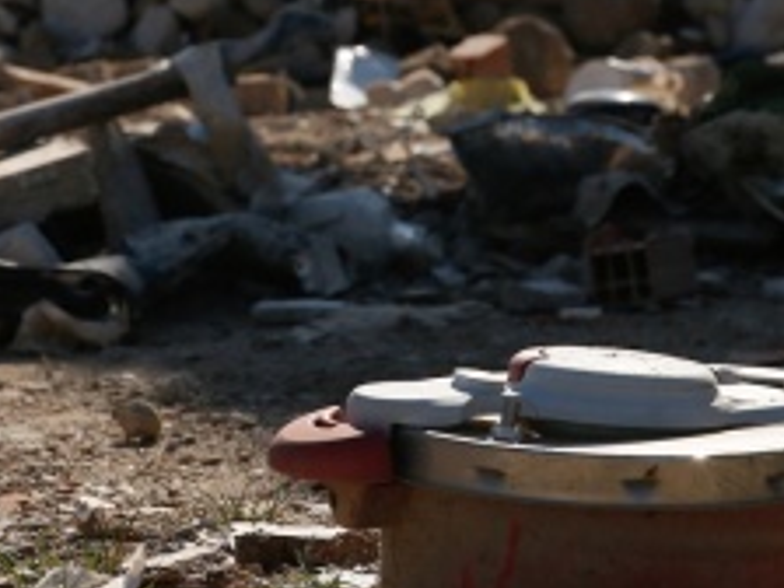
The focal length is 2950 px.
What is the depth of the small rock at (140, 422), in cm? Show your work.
Opposite edges: (113, 420), (161, 420)
True span ≈ 8.4 cm
Span in pixels = 161 - 113 = 48 px
Distance from the camera = focal length · true span / span in pixels = 2950 · 8.4 / 48 = 516.2 cm
